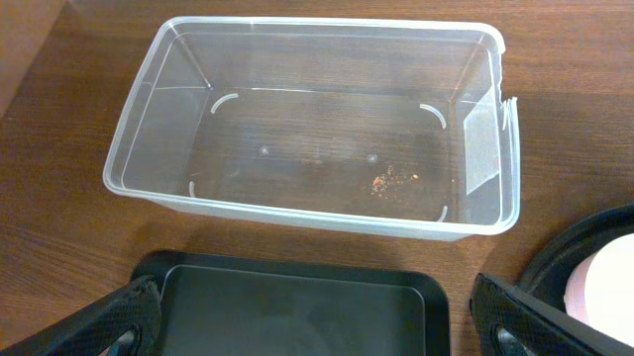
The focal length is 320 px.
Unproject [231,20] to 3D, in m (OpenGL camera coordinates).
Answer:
(-0.083, 0.152, -0.305)

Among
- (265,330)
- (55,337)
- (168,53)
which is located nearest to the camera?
(55,337)

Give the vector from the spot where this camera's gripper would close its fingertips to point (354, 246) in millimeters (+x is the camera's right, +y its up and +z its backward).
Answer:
(36, -32, -217)

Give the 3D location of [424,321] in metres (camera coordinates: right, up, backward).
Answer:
(0.093, -0.126, -0.280)

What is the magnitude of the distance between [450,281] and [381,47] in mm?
230

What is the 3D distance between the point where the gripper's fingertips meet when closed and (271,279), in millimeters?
224

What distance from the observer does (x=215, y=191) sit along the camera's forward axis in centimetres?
34.7

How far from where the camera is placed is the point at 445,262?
0.982 ft

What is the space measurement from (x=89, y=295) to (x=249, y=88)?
0.278 metres

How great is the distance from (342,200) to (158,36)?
0.782 feet

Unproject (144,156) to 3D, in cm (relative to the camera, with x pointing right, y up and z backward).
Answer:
(-15.8, 2.0, -29.0)

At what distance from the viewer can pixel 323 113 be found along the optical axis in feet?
1.213

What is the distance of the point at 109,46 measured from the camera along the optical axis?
0.447 metres

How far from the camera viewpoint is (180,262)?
0.314m

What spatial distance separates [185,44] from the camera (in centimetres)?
33.0

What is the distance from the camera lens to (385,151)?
34.6 centimetres

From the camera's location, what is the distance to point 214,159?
361mm

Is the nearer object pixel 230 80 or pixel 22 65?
pixel 230 80

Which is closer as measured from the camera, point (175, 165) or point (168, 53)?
point (168, 53)

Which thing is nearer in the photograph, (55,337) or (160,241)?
(55,337)

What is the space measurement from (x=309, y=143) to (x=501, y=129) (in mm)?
188

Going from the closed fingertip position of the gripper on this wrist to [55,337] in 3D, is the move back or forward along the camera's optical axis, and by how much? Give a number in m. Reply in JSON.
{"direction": "back", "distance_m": 0.035}

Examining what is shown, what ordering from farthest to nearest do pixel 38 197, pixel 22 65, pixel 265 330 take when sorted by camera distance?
pixel 22 65 > pixel 38 197 > pixel 265 330

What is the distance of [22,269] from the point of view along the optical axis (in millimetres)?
334

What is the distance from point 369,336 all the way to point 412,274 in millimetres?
66

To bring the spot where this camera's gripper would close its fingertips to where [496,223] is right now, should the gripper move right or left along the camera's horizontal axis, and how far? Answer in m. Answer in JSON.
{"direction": "right", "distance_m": 0.124}

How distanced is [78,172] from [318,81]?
0.300 m
